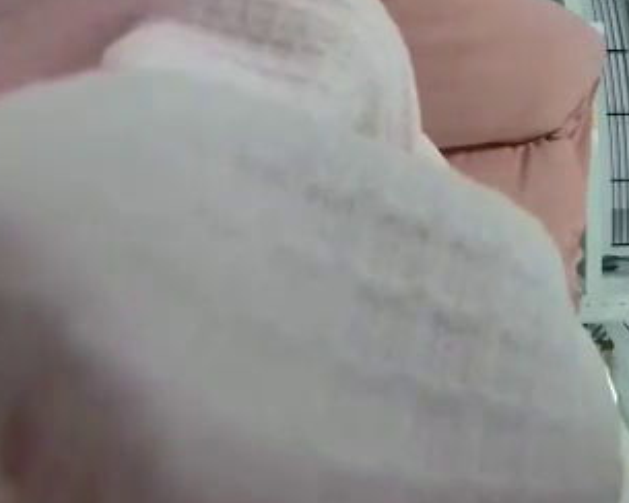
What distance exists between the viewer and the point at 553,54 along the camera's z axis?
0.619 feet

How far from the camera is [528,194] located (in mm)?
233

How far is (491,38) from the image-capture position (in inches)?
6.91

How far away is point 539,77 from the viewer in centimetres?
19.8

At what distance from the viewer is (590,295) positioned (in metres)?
0.667

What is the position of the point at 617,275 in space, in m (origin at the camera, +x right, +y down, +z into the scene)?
(1.185, 0.054, 0.843)

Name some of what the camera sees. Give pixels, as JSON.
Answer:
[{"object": "cloth", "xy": [244, 398]}]

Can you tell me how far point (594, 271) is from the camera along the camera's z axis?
651mm

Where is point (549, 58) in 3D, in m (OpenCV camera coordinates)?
(0.171, -0.171, 0.190)

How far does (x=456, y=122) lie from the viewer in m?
0.230

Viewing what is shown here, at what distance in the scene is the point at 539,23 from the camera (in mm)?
173
